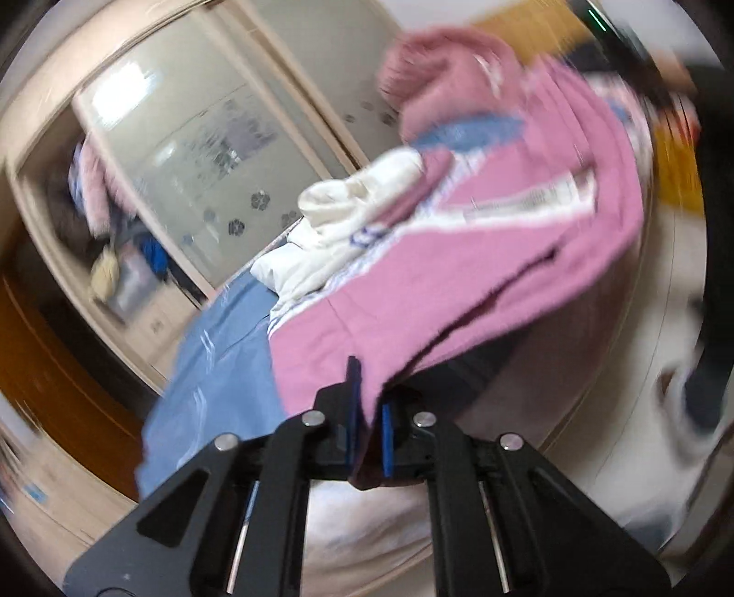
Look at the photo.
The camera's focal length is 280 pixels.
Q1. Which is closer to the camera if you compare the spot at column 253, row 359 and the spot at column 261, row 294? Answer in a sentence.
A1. That would be the spot at column 253, row 359.

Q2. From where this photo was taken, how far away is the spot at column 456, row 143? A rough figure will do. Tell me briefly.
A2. Around 735 mm.

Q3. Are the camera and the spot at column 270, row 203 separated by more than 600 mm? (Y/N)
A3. Y

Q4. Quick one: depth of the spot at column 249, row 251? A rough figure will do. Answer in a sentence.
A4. The depth is 1206 mm.

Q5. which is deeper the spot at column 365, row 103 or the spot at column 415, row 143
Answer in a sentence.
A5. The spot at column 365, row 103, it's more distant.

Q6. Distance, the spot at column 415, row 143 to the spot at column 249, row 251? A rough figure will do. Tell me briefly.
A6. Looks like 882 mm.

